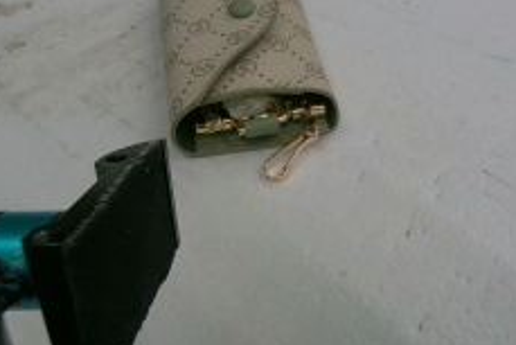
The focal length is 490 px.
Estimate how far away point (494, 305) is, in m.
0.15
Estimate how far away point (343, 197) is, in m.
0.17
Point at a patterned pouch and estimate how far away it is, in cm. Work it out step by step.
Position in the image: (248, 86)
Edge pixels: (165, 64), (313, 50)
Size in pixels = √((313 − 165)² + (64 − 50)²) = 149 px
Actual size ≈ 5.6 cm
Distance from the camera = focal length × actual size ÷ size in pixels = 490 × 5.6 ÷ 149 = 18.4 cm
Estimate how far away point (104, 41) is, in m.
0.22
